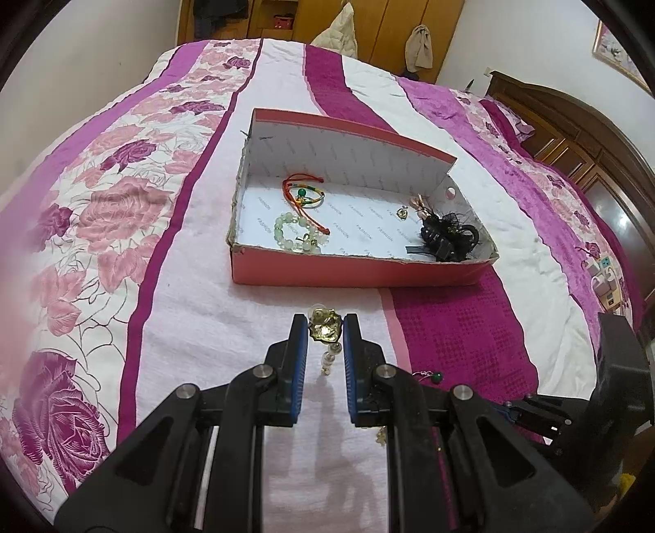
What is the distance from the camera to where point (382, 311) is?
20.6 cm

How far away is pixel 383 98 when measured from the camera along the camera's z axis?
0.81 metres

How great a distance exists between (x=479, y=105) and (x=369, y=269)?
63.38 inches

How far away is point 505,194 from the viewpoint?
1.588ft

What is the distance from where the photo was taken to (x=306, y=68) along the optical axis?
0.81 metres

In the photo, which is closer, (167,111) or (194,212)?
(194,212)

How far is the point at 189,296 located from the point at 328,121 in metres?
0.22

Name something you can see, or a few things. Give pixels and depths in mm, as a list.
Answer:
- gold earring (325, 326): 121 mm
- open pink cardboard box (360, 273): 193 mm

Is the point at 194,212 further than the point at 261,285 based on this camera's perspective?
Yes

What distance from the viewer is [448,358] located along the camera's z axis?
0.619 feet

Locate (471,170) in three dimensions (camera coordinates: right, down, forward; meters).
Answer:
(0.362, -0.221, 0.508)

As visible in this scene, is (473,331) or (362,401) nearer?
(362,401)

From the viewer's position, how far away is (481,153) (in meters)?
0.66

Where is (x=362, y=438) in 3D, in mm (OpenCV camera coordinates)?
(27, 119, 137)

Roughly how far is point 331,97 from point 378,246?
1.932 feet

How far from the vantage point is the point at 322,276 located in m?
0.19

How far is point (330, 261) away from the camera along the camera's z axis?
17.5 centimetres

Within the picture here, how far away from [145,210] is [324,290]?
20.4 cm
